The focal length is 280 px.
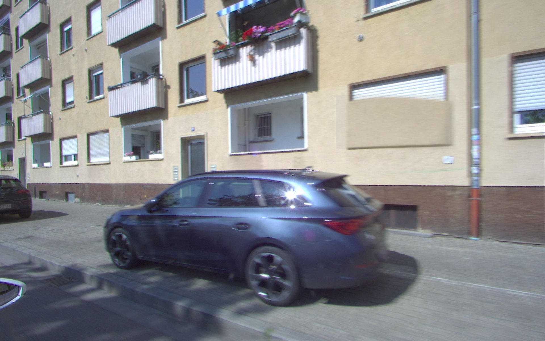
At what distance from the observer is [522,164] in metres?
4.93

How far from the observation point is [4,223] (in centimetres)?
841

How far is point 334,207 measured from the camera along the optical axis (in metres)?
2.89

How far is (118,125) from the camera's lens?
11.7 meters

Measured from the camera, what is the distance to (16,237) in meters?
6.59

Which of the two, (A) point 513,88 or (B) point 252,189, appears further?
(A) point 513,88

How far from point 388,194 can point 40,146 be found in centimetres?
1975

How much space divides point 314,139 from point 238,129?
317cm

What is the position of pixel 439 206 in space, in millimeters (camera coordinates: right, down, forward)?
(3323, 594, 5542)

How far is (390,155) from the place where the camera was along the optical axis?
6023 mm

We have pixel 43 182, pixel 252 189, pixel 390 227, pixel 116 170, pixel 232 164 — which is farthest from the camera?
pixel 43 182

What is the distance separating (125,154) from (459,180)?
11.5 m

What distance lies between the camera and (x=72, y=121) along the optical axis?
1388cm

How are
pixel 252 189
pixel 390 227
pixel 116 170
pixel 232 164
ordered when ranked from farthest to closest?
pixel 116 170 → pixel 232 164 → pixel 390 227 → pixel 252 189

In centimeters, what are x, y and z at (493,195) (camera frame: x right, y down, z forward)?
(403, 36, 510)

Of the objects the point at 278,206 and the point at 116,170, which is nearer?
the point at 278,206

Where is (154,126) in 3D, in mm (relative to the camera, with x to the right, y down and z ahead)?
(-5220, -2096, 12331)

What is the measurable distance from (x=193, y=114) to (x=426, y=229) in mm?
7442

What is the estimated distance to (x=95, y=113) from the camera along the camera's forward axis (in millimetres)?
12658

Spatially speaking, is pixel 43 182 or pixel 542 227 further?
pixel 43 182

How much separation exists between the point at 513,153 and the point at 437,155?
1.16 m

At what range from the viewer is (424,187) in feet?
18.7

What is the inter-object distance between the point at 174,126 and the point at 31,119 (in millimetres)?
11702
